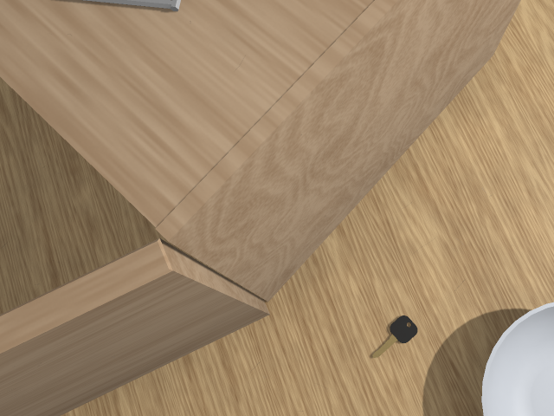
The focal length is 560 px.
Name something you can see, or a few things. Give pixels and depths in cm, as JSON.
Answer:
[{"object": "key", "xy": [398, 334], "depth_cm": 46.7}]

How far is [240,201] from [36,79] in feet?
0.329

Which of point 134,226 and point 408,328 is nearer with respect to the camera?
point 408,328

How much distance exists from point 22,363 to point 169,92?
13.3cm

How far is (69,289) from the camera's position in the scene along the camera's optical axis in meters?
0.214

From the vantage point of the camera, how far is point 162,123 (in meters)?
0.226

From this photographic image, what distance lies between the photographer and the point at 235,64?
0.229 meters

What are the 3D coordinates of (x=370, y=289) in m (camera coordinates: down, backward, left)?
(0.071, -0.481, -0.080)

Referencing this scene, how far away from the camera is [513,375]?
0.444 m

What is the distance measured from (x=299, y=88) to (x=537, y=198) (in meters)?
0.342

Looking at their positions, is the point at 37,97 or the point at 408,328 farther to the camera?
the point at 408,328

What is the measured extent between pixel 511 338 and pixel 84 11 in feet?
1.233

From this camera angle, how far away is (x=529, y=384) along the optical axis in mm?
444

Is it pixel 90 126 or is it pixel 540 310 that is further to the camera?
pixel 540 310

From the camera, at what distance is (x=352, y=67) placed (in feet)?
0.787

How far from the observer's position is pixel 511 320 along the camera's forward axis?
1.515 ft

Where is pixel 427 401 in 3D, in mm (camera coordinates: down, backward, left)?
(158, -454, -123)

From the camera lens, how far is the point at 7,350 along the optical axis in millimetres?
213
